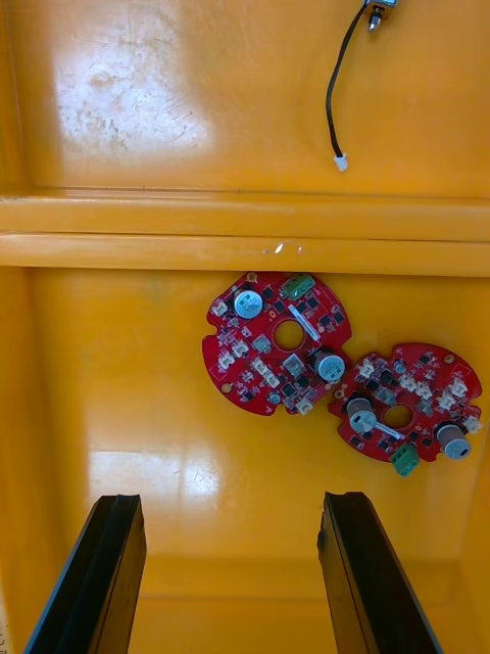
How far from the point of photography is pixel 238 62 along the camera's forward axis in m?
0.215

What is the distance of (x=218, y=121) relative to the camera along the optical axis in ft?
0.730

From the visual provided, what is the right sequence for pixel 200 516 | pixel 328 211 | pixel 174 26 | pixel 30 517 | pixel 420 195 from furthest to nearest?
pixel 200 516
pixel 30 517
pixel 420 195
pixel 174 26
pixel 328 211

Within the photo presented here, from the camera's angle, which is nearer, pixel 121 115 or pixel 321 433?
pixel 121 115

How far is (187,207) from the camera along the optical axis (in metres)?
0.173

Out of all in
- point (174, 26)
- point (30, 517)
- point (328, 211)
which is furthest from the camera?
point (30, 517)

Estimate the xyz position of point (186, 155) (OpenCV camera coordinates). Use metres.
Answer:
(-0.028, -0.092, 0.228)

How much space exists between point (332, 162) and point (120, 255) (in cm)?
13.2

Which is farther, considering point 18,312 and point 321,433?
point 321,433

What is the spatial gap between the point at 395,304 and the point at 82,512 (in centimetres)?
26.6

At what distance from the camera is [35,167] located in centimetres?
23.0

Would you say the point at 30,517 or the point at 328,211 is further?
the point at 30,517

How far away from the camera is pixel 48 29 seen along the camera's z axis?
0.211 m

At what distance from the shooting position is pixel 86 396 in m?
0.268

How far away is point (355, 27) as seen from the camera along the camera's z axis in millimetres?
209

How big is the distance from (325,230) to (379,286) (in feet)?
0.291

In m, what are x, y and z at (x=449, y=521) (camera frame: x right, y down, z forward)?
(0.160, 0.152, 0.295)

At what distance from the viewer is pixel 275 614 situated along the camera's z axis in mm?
309

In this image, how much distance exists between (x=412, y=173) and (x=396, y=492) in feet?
0.715

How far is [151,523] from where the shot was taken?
296 mm

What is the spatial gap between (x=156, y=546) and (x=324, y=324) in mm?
211

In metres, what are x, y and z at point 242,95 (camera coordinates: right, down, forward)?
(0.004, -0.122, 0.219)

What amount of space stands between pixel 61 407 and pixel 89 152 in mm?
164
